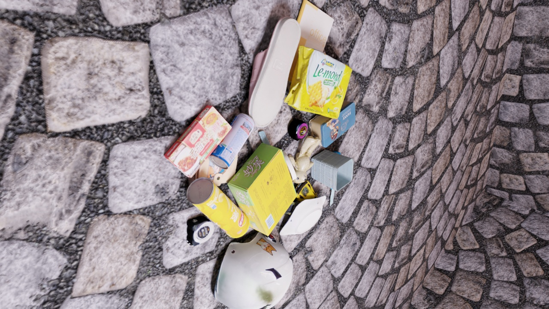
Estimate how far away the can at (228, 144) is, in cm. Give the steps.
Opposite edges: (249, 116), (216, 165)
Real size: about 14.1 cm
Size in pixels = sqrt((249 - 216)^2 + (165 - 116)^2) = 59 px
Focal length: about 390 px
Depth = focal length * real size / size in pixels = 390 * 14.1 / 59 = 93.2 cm
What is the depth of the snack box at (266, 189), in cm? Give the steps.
Opposite edges: (283, 154), (239, 207)
Real size: about 18.8 cm
Size in pixels = sqrt((283 - 239)^2 + (207 - 154)^2) = 69 px
Depth = focal length * real size / size in pixels = 390 * 18.8 / 69 = 106.3 cm
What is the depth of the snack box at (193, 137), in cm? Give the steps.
Opposite edges: (221, 115), (176, 168)
Real size: about 15.4 cm
Size in pixels = sqrt((221 - 176)^2 + (168 - 115)^2) = 70 px
Depth = focal length * real size / size in pixels = 390 * 15.4 / 70 = 85.8 cm
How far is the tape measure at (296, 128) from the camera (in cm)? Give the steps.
Opposite edges: (297, 119), (297, 140)
Real size: about 6.2 cm
Size in pixels = 140 - 119 = 21 px
Depth = focal length * real size / size in pixels = 390 * 6.2 / 21 = 115.1 cm
